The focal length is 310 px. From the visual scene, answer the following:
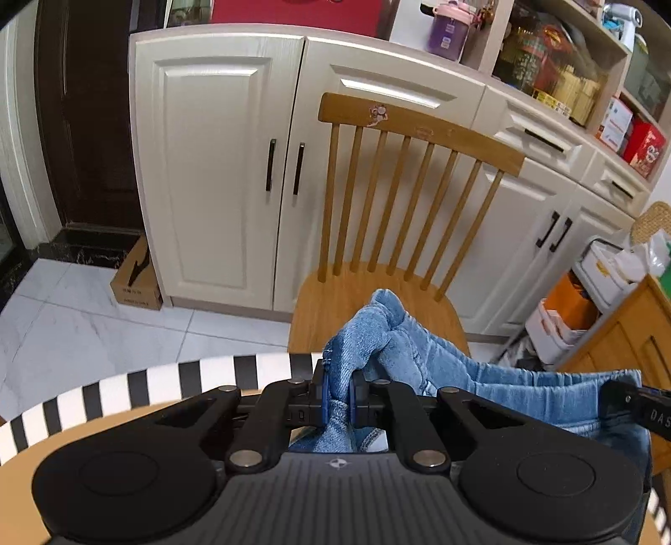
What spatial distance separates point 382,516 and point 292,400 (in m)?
0.057

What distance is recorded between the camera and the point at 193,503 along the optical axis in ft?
0.139

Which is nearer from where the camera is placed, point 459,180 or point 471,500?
point 471,500

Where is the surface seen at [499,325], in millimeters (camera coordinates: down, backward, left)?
(139, -1075, -612)

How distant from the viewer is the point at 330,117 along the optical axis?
1.713 feet

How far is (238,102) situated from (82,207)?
140.5 centimetres

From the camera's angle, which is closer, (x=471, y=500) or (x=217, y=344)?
(x=471, y=500)

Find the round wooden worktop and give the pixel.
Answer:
(70,437)

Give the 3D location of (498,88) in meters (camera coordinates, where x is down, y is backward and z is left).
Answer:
(-0.447, -0.525, -0.358)

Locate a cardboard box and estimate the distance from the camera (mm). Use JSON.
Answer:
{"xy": [136, 281], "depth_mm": 1030}

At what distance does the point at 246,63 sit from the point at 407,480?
728 mm

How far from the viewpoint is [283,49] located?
50.2cm

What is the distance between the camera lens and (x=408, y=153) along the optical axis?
0.601 metres

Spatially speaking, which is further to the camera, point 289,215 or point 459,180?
point 289,215

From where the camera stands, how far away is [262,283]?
0.961 m

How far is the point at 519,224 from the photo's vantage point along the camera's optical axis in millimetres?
764

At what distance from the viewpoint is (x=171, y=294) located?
1014mm

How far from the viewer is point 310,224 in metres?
0.808

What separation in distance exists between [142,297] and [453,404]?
4.042ft

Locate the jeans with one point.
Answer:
[495, 377]
